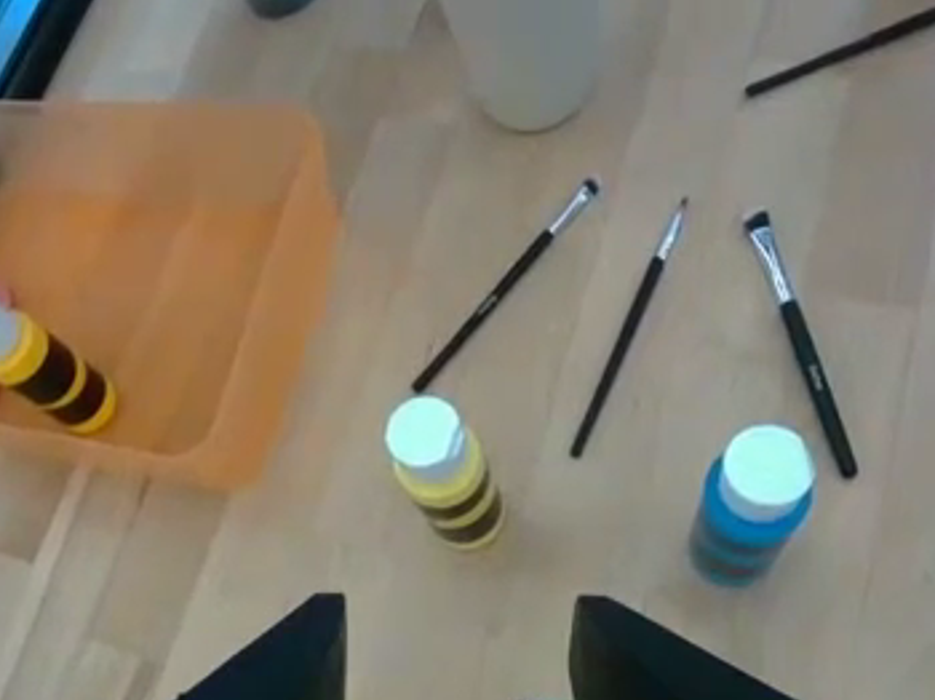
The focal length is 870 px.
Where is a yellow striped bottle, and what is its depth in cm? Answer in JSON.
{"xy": [442, 474], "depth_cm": 30.7}
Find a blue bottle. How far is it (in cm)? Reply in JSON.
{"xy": [757, 495], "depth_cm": 26.6}
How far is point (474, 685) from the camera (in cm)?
36.8
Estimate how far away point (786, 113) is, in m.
0.419
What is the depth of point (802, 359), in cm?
37.3
